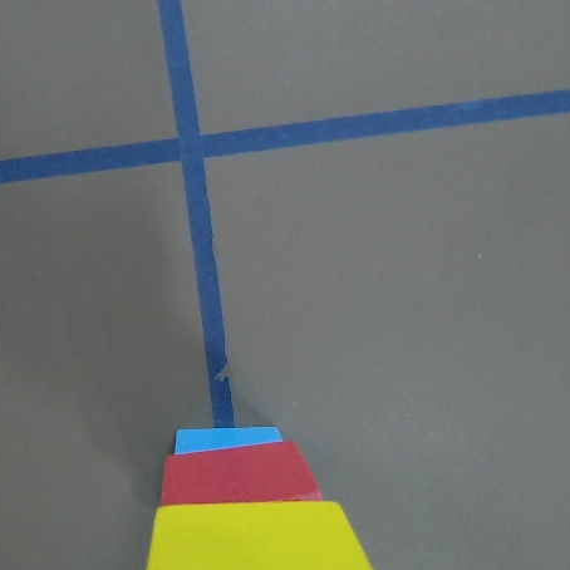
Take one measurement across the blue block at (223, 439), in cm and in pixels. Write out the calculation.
Physical size ≈ 4.8 cm
Opposite edges: (175, 442), (281, 436)
Size in the image = √((281 - 175)² + (442 - 436)²) = 106 px
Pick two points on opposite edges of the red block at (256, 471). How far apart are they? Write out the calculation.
Physical size ≈ 5.0 cm
Opposite edges: (164, 475), (309, 470)
Size in the image = √((309 - 164)² + (475 - 470)²) = 145 px
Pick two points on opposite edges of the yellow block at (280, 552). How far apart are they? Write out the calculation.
Physical size ≈ 5.1 cm
Opposite edges: (150, 552), (363, 552)
Size in the image = 363 - 150 = 213 px
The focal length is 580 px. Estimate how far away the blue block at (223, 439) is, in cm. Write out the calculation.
Distance from the camera = focal length × physical size / size in the image = 580 × 4.8 / 106 = 26.3 cm
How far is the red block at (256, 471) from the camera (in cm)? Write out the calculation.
Distance from the camera = focal length × physical size / size in the image = 580 × 5.0 / 145 = 20.0 cm
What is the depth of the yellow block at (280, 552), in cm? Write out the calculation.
Distance from the camera = focal length × physical size / size in the image = 580 × 5.1 / 213 = 13.9 cm
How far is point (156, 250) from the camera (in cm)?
26.4
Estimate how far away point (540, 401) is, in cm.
27.7
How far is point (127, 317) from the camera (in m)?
0.268
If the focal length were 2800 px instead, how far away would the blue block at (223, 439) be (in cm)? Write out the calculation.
Distance from the camera = focal length × physical size / size in the image = 2800 × 4.8 / 106 = 126.8 cm
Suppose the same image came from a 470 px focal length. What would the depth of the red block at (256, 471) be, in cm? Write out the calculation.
Distance from the camera = focal length × physical size / size in the image = 470 × 5.0 / 145 = 16.2 cm
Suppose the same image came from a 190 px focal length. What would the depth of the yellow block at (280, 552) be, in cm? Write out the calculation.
Distance from the camera = focal length × physical size / size in the image = 190 × 5.1 / 213 = 4.5 cm
